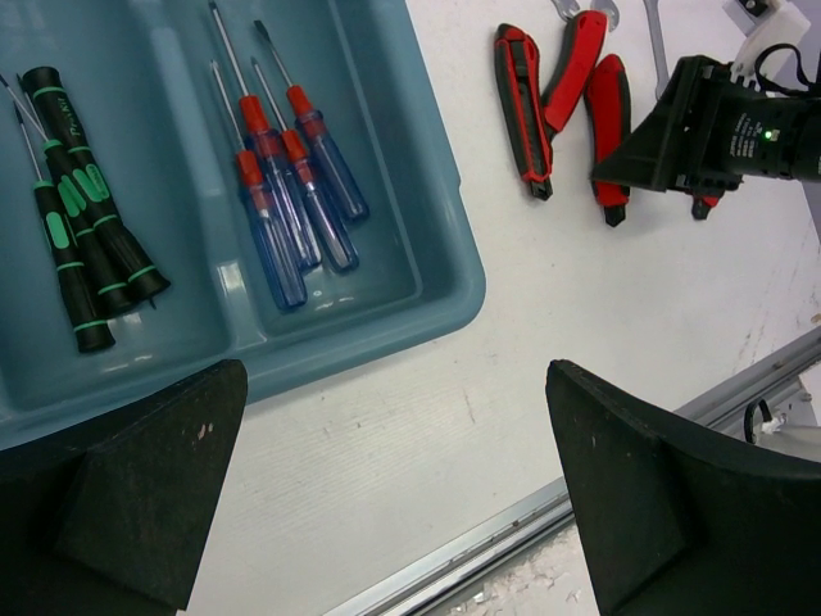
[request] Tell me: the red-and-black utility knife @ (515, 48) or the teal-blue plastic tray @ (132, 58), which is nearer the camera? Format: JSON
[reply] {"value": "teal-blue plastic tray"}
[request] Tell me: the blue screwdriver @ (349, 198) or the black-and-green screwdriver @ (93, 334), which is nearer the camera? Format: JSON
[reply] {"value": "black-and-green screwdriver"}
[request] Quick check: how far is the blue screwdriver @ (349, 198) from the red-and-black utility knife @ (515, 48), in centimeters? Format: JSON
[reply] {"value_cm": 22.1}
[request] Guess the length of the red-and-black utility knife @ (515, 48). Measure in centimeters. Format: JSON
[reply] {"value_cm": 15.0}
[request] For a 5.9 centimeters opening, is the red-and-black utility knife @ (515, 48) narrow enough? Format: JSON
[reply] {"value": true}
